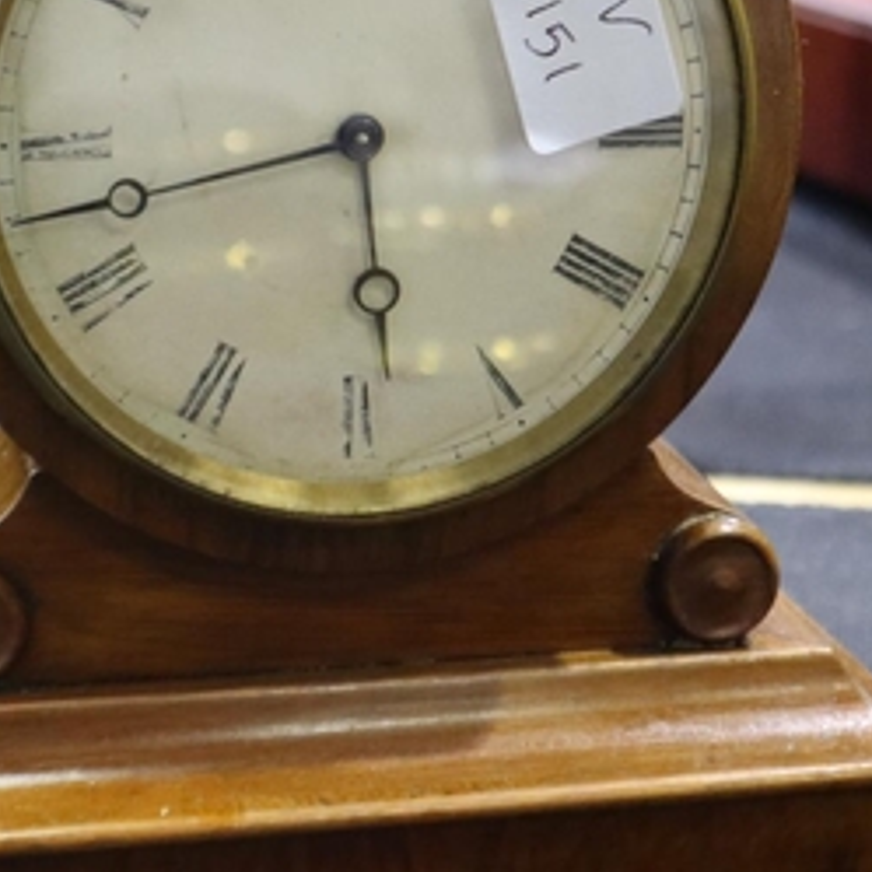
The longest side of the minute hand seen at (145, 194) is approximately 2.3 inches.
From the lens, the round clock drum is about 24.5 inches away.
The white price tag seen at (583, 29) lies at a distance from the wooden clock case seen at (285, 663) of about 5.0 inches.
